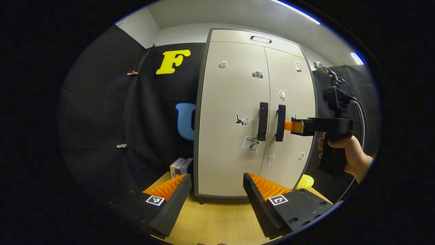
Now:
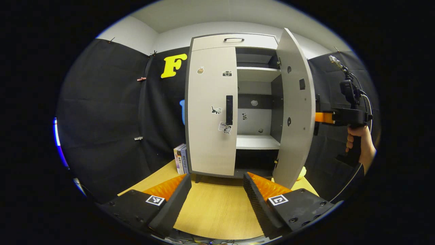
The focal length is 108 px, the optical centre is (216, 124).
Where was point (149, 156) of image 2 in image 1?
[135, 168]
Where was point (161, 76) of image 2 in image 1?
[157, 72]
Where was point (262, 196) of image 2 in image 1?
on the gripper
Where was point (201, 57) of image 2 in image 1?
[223, 50]
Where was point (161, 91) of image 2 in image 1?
[154, 90]
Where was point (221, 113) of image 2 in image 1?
[249, 125]
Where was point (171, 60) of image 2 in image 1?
[171, 55]
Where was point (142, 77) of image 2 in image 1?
[133, 71]
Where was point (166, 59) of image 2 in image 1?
[165, 53]
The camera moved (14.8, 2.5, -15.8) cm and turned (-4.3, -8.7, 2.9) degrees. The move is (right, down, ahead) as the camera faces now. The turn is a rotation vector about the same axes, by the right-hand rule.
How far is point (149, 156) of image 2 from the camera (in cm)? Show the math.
In image 1: (135, 168)
Lens distortion: too large to triangulate
Depth by eye ≈ 104.3 cm
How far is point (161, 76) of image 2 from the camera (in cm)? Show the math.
In image 1: (157, 72)
Lens distortion: too large to triangulate
Depth by eye ≈ 93.8 cm
